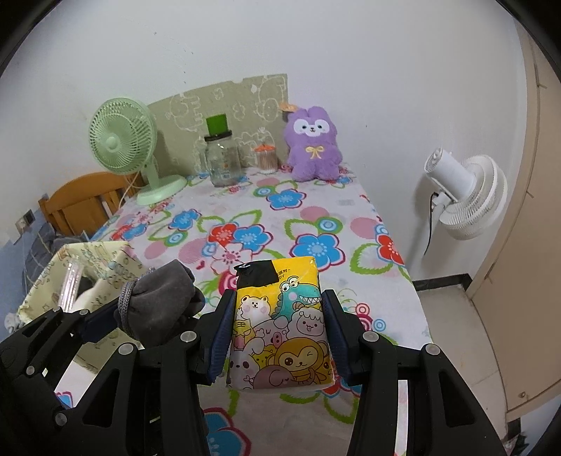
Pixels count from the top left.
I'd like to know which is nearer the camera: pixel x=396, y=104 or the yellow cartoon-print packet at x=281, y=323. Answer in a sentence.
Weighing pixel x=396, y=104 against the yellow cartoon-print packet at x=281, y=323 for camera distance, the nearer is the yellow cartoon-print packet at x=281, y=323.

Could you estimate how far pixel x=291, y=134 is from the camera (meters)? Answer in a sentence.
In camera coordinates, pixel x=291, y=134 has a depth of 0.505 m.

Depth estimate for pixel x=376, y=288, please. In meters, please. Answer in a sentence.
Pixel x=376, y=288 is at a depth of 0.247 m.

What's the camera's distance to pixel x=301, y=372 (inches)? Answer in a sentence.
From the lens, pixel x=301, y=372 is about 3.2 in away.

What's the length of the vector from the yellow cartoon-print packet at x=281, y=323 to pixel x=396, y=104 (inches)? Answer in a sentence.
Going straight from the yellow cartoon-print packet at x=281, y=323 to pixel x=396, y=104 covers 27.2 in.

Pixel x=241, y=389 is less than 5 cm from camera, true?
no

